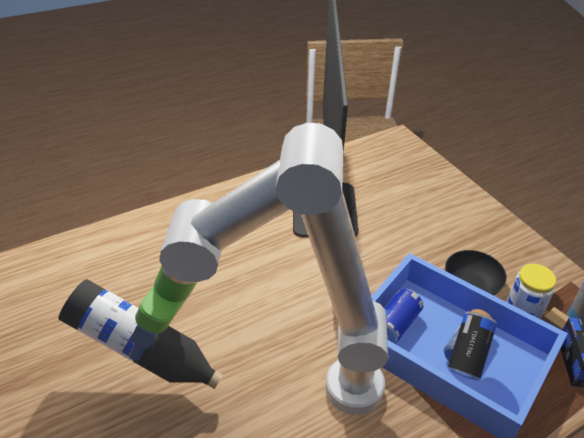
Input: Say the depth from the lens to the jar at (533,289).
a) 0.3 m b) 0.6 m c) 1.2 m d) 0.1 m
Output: c)
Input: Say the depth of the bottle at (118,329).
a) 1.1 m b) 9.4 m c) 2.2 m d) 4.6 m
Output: a)
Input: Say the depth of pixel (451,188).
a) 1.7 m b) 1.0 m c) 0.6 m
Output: a)
